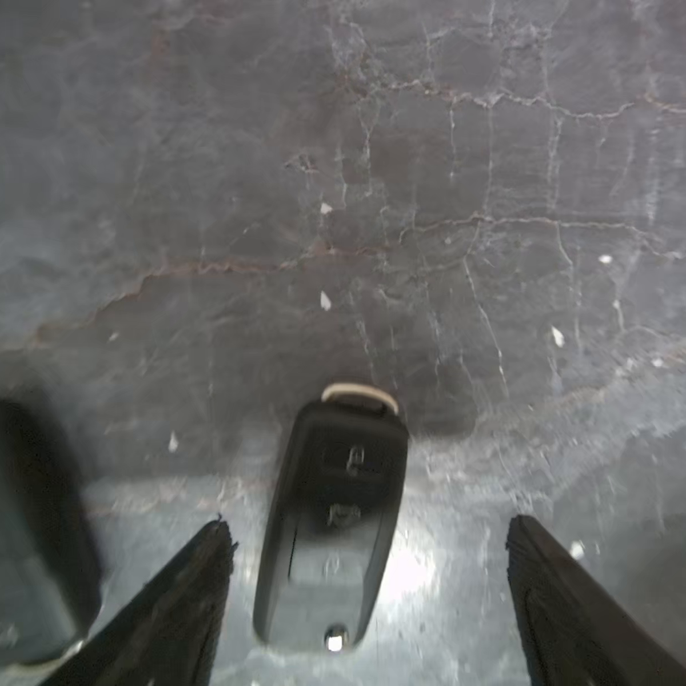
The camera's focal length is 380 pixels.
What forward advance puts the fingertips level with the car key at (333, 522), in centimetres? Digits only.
0.5
